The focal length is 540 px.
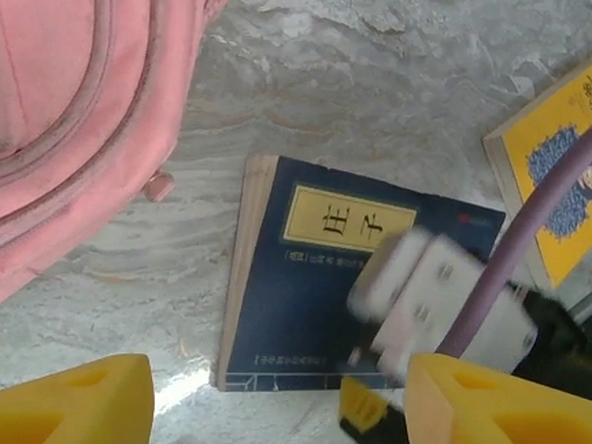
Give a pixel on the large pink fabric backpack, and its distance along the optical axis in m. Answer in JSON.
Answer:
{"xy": [4, 30], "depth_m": 0.132}

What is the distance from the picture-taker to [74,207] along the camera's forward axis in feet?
0.596

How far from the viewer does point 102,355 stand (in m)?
0.266

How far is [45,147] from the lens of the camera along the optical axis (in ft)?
0.478

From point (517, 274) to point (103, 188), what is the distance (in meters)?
0.361

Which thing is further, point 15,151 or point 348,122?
point 348,122

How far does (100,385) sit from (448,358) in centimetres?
5.4

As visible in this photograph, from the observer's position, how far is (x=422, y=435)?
0.292ft

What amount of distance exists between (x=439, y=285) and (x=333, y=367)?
0.132 meters

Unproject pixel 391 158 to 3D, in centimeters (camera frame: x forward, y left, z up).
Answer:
(37.3, -6.5, 4.4)

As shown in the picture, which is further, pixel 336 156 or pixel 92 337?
pixel 336 156

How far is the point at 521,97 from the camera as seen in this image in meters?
0.456

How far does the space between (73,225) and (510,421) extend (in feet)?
0.515

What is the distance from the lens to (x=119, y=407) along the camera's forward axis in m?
0.078

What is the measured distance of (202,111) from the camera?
0.294m

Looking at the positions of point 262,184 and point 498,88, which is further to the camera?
point 498,88

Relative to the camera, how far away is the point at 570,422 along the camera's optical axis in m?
0.073

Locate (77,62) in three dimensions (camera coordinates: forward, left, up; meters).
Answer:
(0.144, 0.061, 0.044)
